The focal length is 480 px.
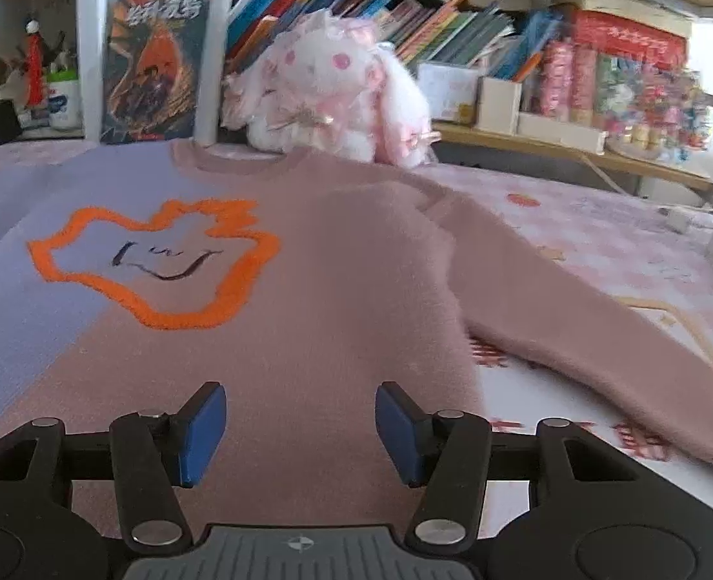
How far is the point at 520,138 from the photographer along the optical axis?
0.58 meters

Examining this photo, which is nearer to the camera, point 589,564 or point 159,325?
point 589,564

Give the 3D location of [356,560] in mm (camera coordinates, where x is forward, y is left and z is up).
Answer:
(53, -1, -33)

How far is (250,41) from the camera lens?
0.58m

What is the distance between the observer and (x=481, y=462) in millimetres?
76

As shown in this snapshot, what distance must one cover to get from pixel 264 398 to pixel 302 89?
0.42 metres

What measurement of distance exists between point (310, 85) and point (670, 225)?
43.4 cm

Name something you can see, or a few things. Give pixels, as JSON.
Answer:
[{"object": "fuzzy sweater", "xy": [301, 312]}]

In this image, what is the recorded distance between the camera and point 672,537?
1.98 inches

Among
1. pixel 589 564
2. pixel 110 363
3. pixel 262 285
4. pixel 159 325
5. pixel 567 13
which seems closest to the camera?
pixel 589 564

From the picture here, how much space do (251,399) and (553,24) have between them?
2.124ft

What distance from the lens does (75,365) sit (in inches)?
6.09

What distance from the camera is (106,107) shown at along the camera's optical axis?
551mm

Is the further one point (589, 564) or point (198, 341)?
point (198, 341)

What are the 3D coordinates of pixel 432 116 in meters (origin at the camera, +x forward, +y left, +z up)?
(0.609, -0.105, 0.228)

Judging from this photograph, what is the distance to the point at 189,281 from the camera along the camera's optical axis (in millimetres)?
210

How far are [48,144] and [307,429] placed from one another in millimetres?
657

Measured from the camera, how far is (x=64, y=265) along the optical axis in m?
0.21
